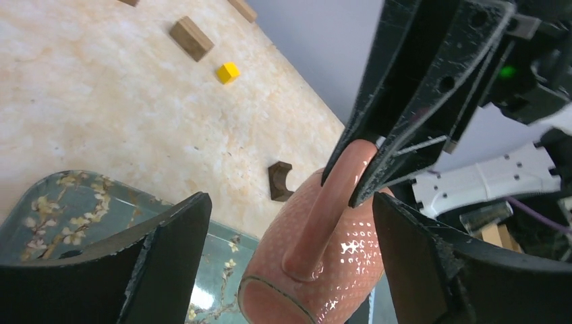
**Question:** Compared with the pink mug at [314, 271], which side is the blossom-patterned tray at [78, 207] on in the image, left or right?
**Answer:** left

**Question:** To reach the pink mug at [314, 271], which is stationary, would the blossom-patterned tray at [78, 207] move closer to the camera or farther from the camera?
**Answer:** closer

